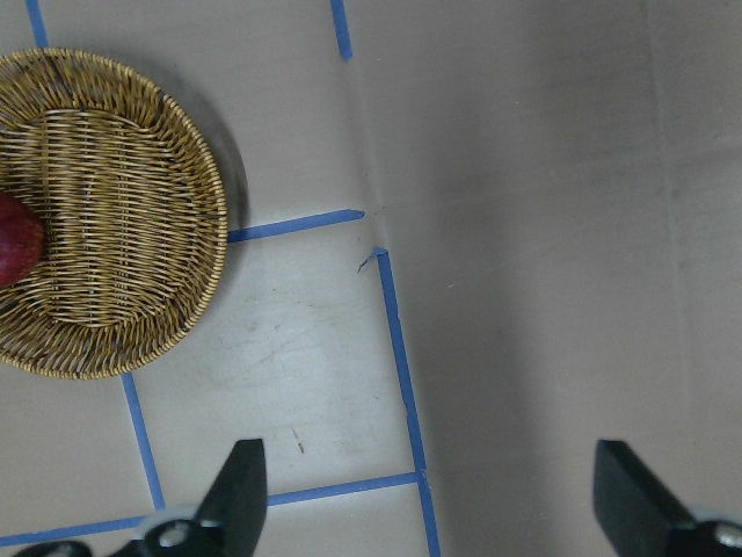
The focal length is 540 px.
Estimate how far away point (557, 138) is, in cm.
43.4
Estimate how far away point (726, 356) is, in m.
0.456
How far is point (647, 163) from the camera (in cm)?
43.6
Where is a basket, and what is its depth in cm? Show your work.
Pixel: (115, 208)
Edges: (114, 60), (114, 375)
Apparent span = 375 - 60 = 315 px
True span: about 24.0 cm
Distance = focal length * true span / apparent span = 540 * 24.0 / 315 = 41.1 cm
